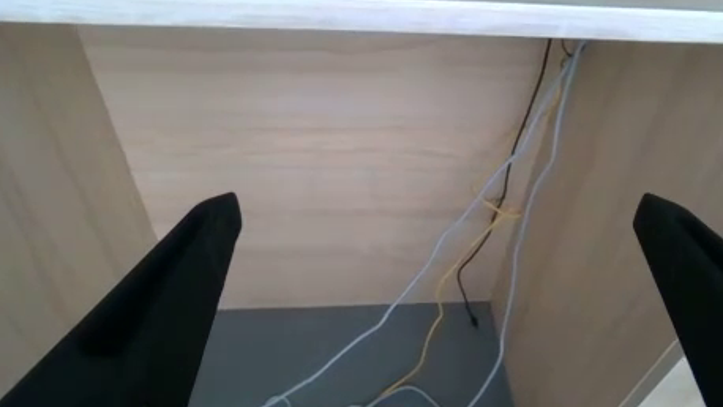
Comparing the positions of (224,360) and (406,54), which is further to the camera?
(224,360)

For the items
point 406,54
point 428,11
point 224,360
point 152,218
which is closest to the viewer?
point 428,11

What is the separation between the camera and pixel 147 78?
0.817 metres

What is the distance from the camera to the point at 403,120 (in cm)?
88.9

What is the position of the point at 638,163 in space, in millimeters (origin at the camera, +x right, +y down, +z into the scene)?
(343, -49, 632)

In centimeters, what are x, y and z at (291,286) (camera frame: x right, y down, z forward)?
(-15.1, 18.6, 117.2)

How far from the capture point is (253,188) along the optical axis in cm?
97.5

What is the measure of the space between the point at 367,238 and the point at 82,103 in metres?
0.543

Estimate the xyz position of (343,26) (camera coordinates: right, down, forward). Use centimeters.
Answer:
(-0.8, -8.9, 27.5)

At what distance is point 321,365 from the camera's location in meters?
1.132

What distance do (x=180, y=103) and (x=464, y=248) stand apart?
605 mm

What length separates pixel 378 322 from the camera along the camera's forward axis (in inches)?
46.78

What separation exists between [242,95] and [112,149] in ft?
0.726

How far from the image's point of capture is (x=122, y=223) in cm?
90.1

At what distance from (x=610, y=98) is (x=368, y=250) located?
0.570 metres

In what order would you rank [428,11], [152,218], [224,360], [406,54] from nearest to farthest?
[428,11] → [406,54] → [152,218] → [224,360]

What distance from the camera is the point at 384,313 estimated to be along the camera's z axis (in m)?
1.207

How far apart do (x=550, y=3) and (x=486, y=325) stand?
101.0 cm

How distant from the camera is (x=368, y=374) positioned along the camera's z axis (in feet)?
3.658

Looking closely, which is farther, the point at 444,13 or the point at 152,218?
the point at 152,218

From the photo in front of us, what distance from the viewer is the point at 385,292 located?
1.201 meters

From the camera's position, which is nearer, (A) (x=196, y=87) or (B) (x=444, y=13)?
(B) (x=444, y=13)

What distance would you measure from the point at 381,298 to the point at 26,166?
2.483 ft
